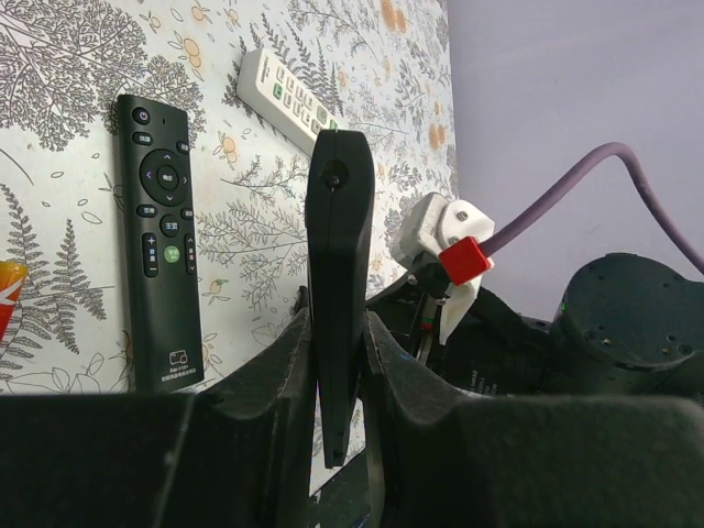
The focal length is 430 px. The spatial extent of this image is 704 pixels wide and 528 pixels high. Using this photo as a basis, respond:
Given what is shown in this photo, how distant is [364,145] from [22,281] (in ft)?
0.528

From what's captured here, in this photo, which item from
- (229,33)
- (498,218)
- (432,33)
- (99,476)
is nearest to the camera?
(99,476)

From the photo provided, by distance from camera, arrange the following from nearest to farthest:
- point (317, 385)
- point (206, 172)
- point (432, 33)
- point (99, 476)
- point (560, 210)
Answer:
point (99, 476)
point (317, 385)
point (206, 172)
point (432, 33)
point (560, 210)

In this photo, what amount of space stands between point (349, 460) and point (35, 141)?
0.344 m

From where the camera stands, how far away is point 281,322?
1.050 ft

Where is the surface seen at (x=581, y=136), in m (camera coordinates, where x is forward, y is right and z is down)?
(0.671, 0.374, -0.206)

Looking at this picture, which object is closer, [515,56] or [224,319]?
[224,319]

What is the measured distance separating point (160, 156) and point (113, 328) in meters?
0.089

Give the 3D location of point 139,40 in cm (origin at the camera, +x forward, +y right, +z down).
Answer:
(22.8, -10.9, -12.2)

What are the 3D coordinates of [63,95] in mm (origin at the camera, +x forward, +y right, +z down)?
(194, -128, -79)

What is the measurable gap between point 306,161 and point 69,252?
203mm

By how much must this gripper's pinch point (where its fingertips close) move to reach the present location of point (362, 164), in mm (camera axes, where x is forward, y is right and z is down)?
(-64, 5, -39)

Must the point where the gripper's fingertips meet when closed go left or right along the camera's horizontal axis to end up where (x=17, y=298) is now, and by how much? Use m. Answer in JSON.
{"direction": "left", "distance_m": 0.129}

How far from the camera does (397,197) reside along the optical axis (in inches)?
20.01

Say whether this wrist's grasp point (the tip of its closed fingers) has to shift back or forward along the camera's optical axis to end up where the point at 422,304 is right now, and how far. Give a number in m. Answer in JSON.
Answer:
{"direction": "forward", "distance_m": 0.117}

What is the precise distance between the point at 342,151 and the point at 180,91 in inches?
8.04

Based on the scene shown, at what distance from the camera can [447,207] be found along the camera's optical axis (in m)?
0.229

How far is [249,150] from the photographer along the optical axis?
0.297 metres

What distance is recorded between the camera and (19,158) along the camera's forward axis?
0.586 feet

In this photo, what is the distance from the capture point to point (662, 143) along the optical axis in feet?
2.035

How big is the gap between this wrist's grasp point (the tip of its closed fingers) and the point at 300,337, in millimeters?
37

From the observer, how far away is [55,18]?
7.59 inches

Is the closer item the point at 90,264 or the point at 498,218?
the point at 90,264

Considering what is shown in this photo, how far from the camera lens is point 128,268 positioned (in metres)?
0.214

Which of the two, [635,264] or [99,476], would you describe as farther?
[635,264]

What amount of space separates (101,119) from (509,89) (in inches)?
26.92

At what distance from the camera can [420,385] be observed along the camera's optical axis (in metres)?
0.082
